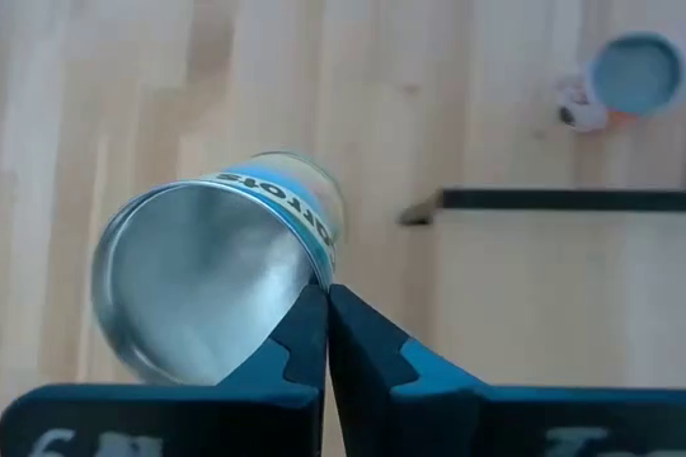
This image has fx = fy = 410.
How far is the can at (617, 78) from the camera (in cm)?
32.8
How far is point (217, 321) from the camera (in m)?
0.13
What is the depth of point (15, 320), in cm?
44.9
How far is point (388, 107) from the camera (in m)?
0.40
